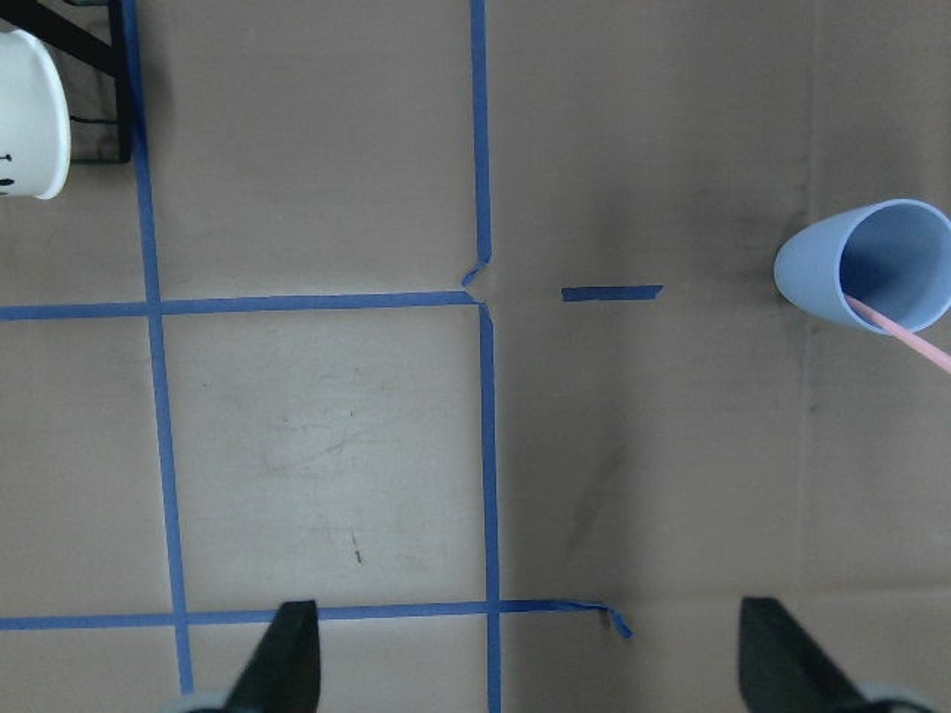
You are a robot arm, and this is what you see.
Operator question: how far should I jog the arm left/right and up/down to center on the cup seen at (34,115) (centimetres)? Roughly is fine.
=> 25 cm to the left and 17 cm up
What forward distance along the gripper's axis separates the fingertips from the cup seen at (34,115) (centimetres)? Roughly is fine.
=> 22 cm
